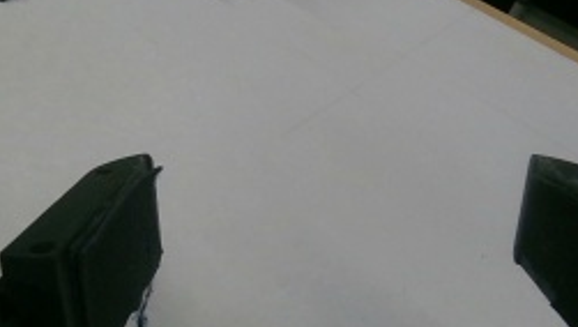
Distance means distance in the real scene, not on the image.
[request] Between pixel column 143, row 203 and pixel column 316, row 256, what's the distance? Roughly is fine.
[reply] 0.10 meters
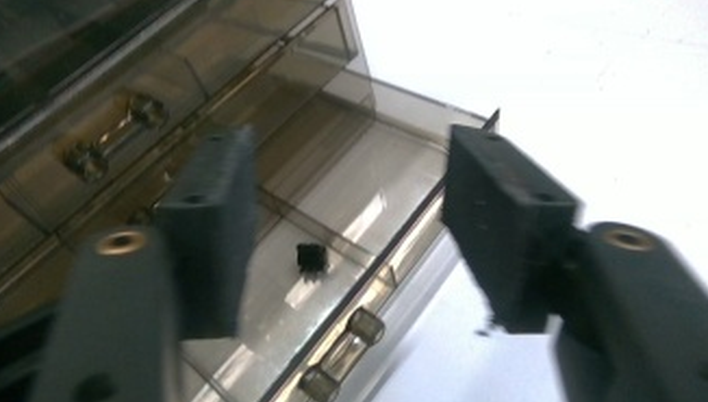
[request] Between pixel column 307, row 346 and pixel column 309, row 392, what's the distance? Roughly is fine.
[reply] 0.02 meters
